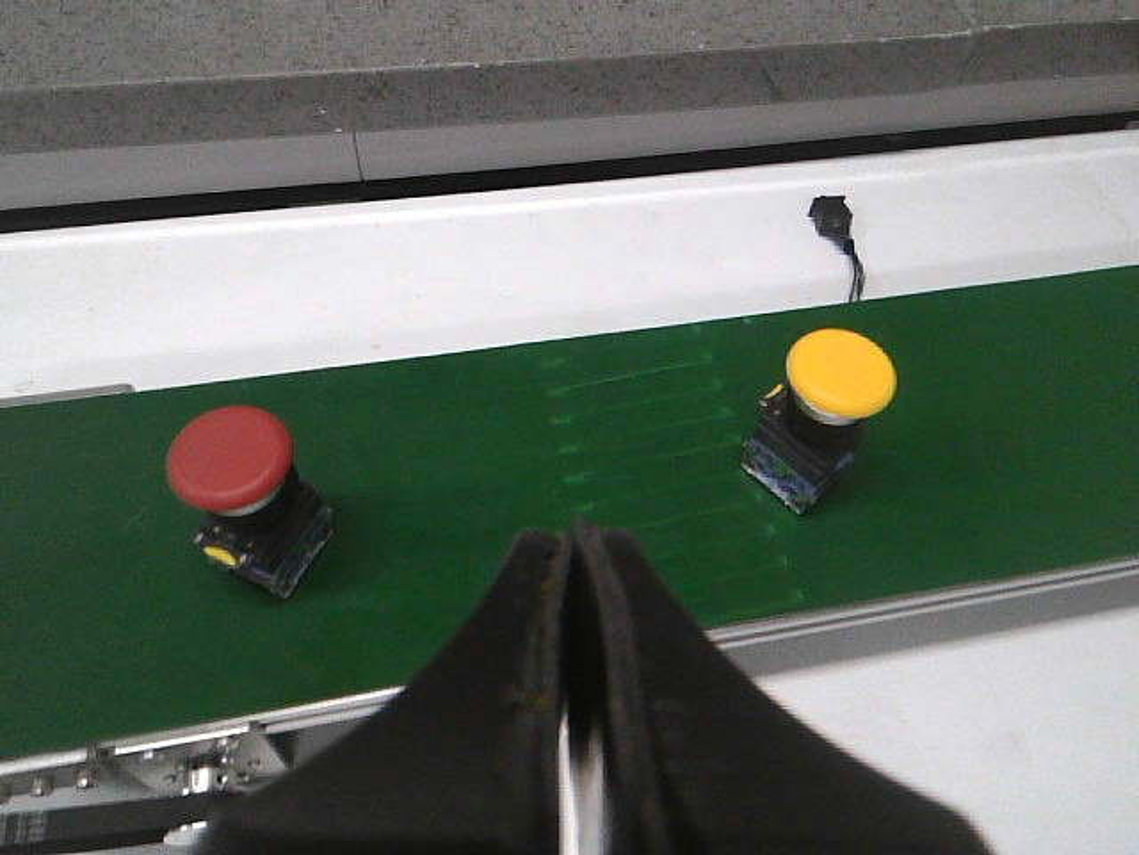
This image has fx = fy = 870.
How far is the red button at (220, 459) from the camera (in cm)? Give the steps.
True span ≈ 3.7 cm
Edge pixels: (168, 459), (290, 459)
Span in the image = 290 − 168 = 122 px
Depth = focal length × true span / span in the image = 870 × 3.7 / 122 = 26.4 cm
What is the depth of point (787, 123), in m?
0.566
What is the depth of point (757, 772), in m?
0.065
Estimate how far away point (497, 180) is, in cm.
56.4
